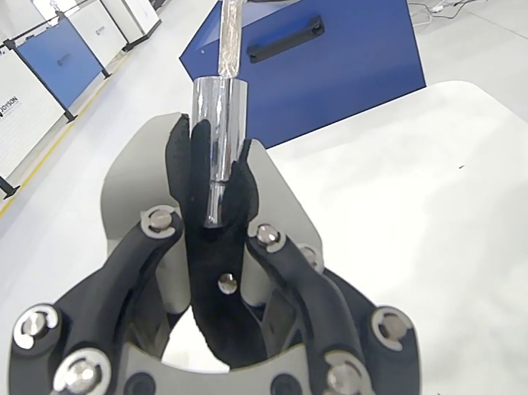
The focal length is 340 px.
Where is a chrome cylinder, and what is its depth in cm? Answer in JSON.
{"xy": [220, 100], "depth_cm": 11.7}
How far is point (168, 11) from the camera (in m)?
6.993
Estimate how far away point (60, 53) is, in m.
4.684
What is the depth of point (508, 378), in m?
0.249
